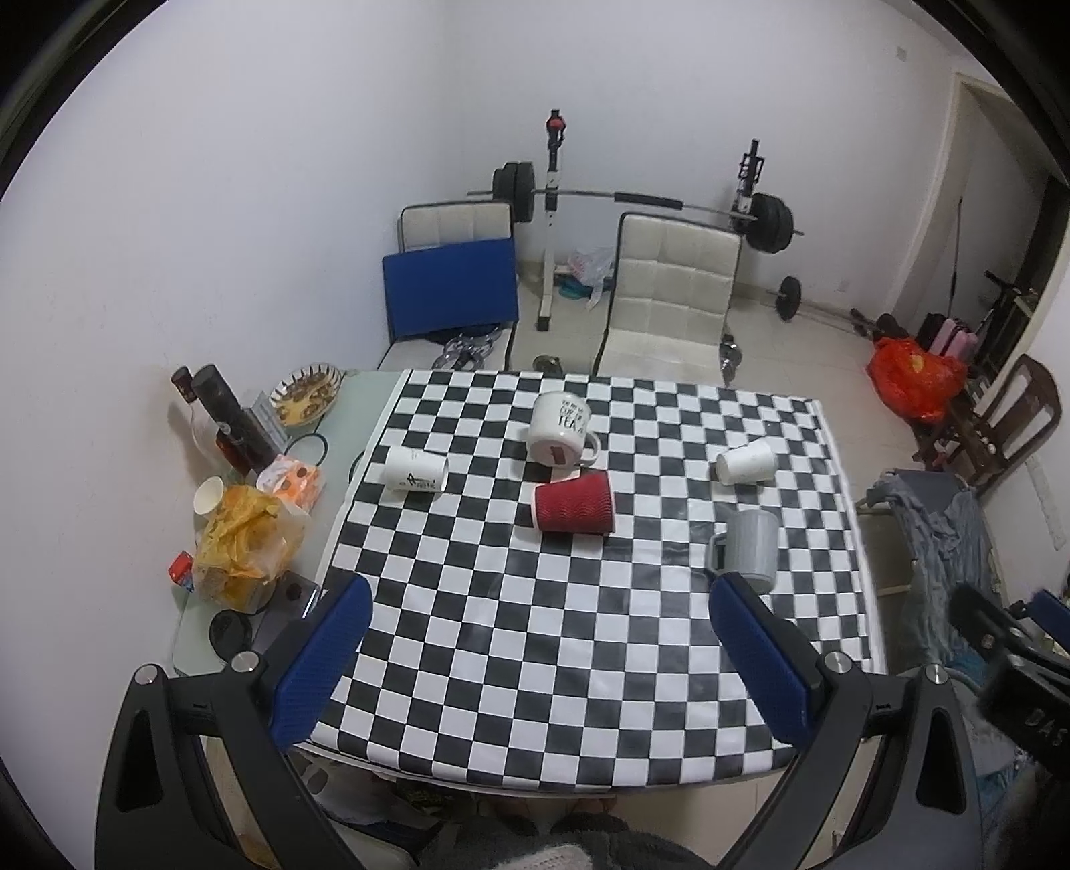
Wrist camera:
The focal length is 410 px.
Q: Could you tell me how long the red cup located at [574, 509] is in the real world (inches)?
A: about 4.1 in
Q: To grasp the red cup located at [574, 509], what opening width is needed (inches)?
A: about 2.9 in
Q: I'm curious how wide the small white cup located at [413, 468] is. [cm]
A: about 6.2 cm
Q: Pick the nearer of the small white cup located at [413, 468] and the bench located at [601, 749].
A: the bench
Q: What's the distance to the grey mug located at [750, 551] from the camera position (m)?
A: about 0.484 m
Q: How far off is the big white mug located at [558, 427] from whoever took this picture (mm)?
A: about 582 mm
